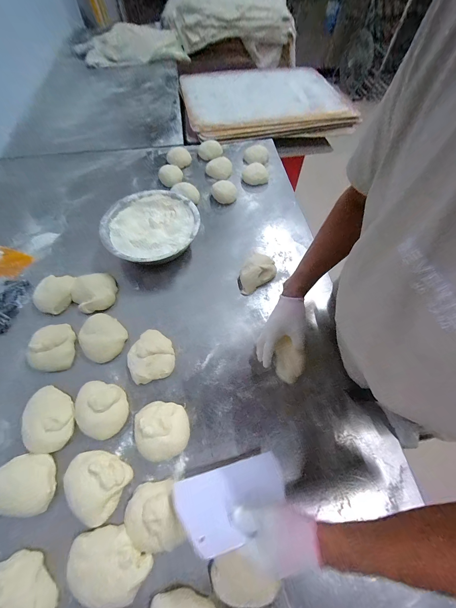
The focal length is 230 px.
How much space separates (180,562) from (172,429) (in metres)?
0.209

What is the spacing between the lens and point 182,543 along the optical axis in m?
0.422

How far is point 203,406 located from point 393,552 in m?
0.370

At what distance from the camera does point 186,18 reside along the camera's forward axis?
1769mm

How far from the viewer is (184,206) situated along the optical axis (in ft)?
2.427

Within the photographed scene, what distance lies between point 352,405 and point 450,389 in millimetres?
351

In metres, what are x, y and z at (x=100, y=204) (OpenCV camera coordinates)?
(-0.523, -0.408, 0.957)

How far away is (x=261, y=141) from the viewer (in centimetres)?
101.9

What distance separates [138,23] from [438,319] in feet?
8.755

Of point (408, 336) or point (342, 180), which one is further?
point (342, 180)

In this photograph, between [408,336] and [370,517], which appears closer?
[408,336]

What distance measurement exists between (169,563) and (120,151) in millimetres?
1359

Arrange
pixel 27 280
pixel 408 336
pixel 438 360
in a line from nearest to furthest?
1. pixel 438 360
2. pixel 408 336
3. pixel 27 280

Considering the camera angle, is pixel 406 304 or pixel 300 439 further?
pixel 300 439

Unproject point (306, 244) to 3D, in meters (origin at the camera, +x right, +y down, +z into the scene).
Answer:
(0.261, -0.197, 0.779)

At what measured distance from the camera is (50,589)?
15.66 inches

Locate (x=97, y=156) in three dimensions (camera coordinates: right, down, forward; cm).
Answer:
(-54.7, -61.9, 97.9)

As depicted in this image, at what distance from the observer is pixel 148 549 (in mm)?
412

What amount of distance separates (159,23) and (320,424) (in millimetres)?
2938

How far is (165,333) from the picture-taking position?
0.621 meters

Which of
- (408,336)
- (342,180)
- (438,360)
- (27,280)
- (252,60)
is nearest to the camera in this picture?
(438,360)

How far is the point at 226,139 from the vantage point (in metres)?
1.032

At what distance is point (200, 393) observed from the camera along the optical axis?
0.553 metres
